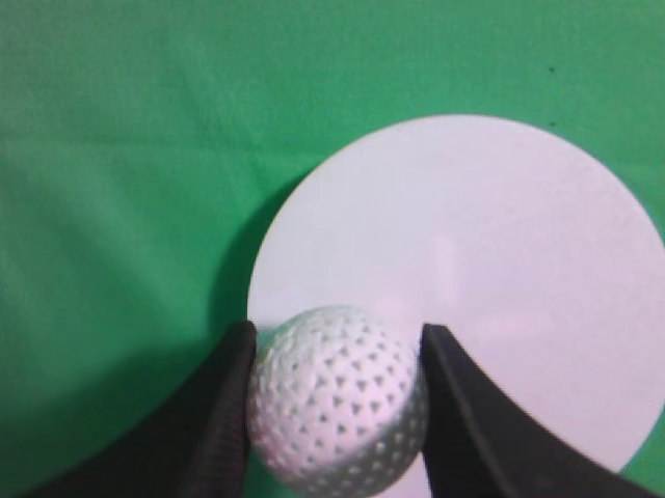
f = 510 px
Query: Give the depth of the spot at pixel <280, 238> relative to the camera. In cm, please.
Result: 15.8 centimeters
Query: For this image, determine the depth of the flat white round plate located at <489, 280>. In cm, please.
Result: 14.9 centimeters
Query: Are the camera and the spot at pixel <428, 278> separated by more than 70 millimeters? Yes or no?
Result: Yes
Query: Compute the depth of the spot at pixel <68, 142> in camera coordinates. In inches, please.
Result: 7.6 inches
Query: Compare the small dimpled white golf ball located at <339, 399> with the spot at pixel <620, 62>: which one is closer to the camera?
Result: The small dimpled white golf ball located at <339, 399>
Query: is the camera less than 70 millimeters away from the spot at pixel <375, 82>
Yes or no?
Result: No
